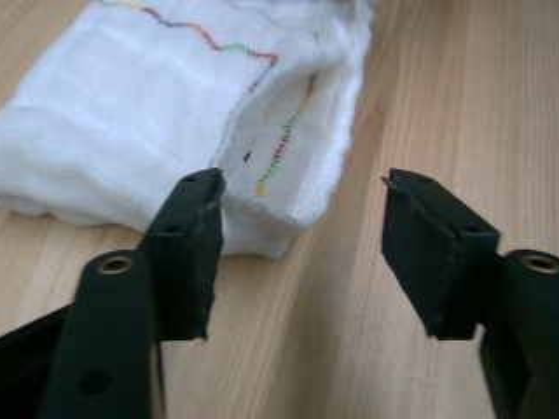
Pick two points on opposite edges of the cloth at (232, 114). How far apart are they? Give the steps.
True size ≈ 13.5 cm
Edges: (25, 76), (350, 136)
Size in the image = sqrt((350 - 25)^2 + (136 - 76)^2) = 330 px
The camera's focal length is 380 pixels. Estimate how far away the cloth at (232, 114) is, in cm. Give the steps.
Distance from the camera = focal length * true size / size in the image = 380 * 13.5 / 330 = 15.5 cm
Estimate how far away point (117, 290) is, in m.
0.067
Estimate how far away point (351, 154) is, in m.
0.173
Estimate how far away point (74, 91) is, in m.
0.151
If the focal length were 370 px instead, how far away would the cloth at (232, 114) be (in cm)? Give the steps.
Distance from the camera = focal length * true size / size in the image = 370 * 13.5 / 330 = 15.1 cm
